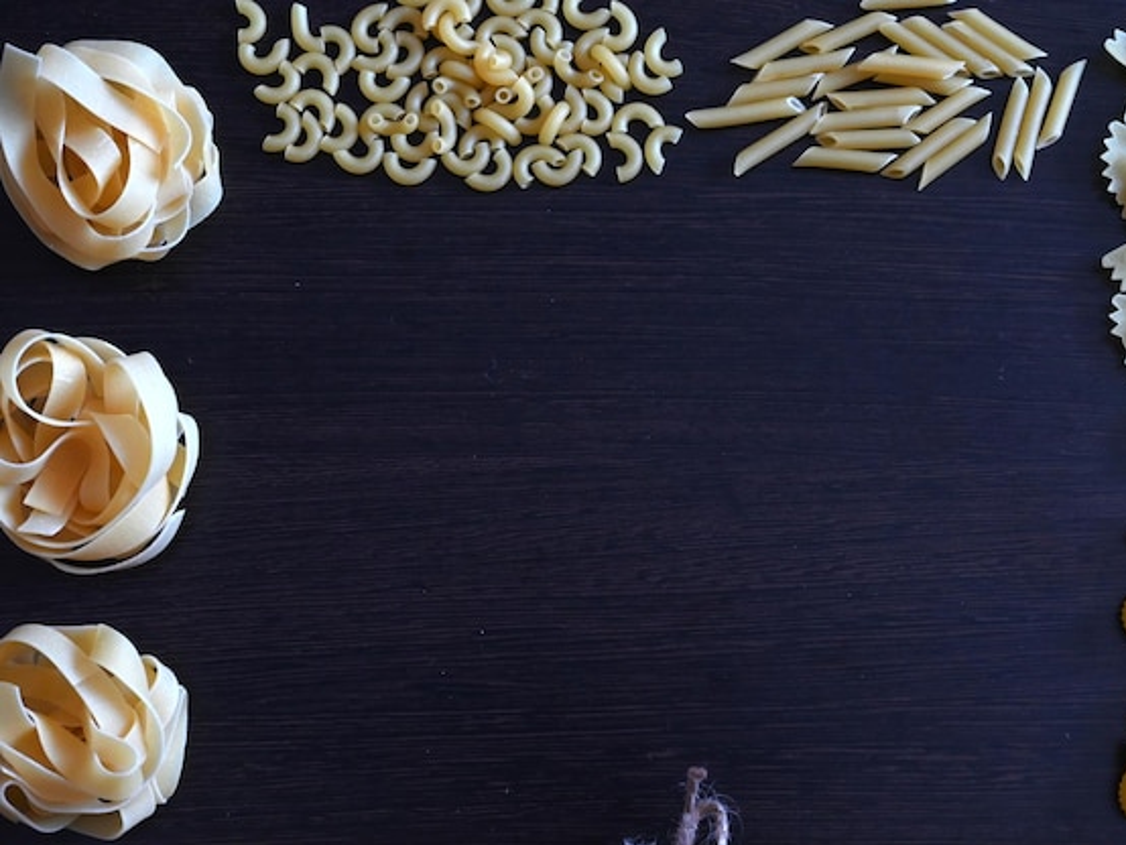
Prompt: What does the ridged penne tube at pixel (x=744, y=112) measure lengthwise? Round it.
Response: Approximately 0.03 meters

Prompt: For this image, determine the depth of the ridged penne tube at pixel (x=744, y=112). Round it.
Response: Approximately 0.52 meters

